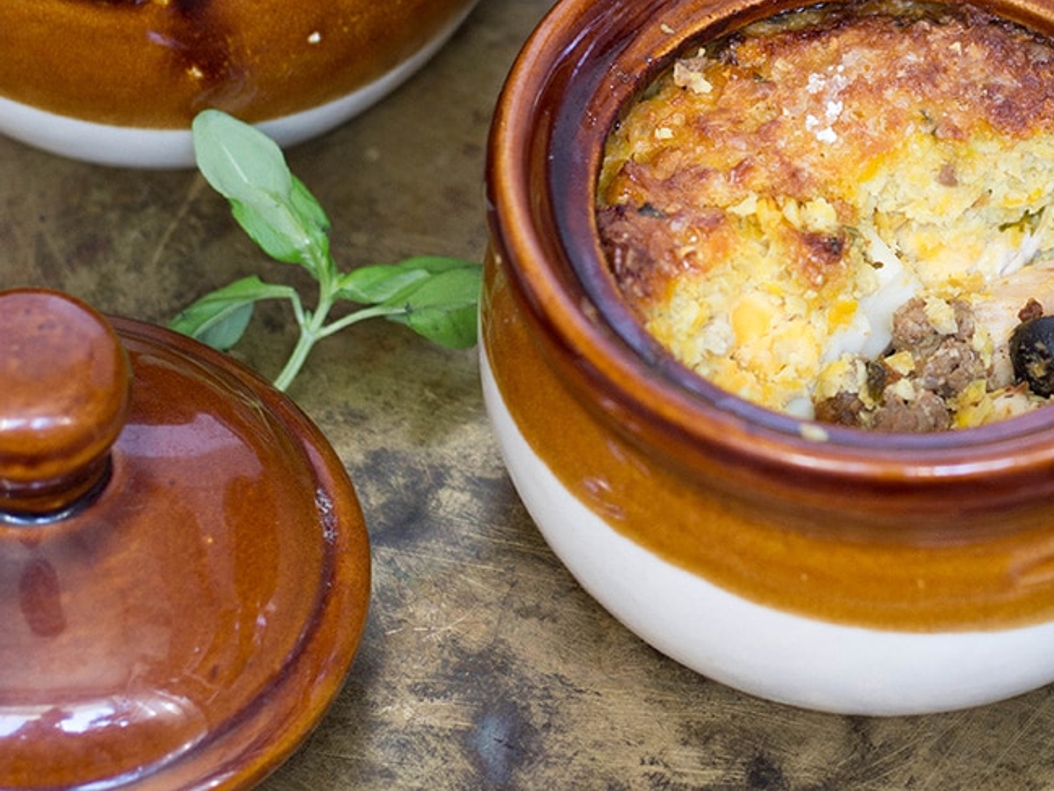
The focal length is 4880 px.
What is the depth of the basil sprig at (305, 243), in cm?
76.4
